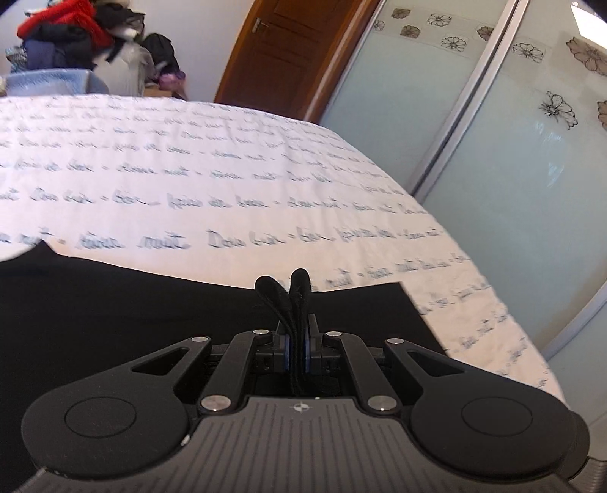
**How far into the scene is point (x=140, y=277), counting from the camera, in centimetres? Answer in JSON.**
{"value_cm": 17.8}

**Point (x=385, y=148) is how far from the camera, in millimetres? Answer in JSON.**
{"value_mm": 1036}

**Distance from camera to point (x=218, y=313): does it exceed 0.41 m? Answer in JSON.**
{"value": false}

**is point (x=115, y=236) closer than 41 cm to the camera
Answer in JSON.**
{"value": true}

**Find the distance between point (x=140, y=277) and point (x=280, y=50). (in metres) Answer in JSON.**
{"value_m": 2.395}

